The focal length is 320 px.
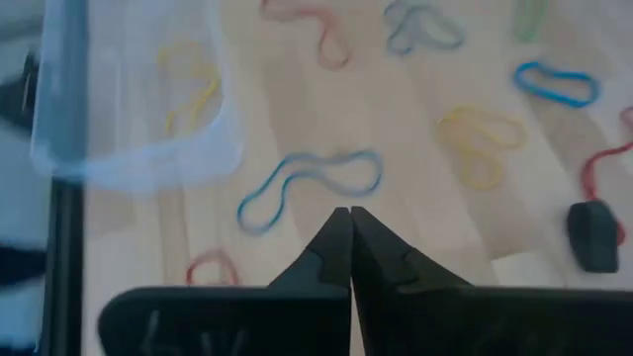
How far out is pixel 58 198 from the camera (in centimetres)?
29.2

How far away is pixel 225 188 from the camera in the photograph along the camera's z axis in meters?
0.287

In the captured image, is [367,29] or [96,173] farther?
[367,29]

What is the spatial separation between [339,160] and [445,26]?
0.193m

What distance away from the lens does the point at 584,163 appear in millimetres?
274

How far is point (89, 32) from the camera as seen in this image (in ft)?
1.212

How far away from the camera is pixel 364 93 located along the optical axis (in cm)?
31.5

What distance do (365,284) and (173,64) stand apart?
1.125 ft

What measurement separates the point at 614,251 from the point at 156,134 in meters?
0.390

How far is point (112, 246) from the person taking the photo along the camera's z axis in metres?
0.274

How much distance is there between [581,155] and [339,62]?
235 millimetres

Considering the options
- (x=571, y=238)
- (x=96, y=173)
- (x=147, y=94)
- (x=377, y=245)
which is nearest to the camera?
(x=377, y=245)

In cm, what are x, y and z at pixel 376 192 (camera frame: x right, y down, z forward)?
(5.2, 1.2, 27.6)

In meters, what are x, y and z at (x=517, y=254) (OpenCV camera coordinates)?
(0.158, 0.060, 0.250)

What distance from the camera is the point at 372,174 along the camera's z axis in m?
0.283

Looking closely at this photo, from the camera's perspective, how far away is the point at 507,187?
27.1 cm

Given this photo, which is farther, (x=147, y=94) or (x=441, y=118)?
(x=147, y=94)
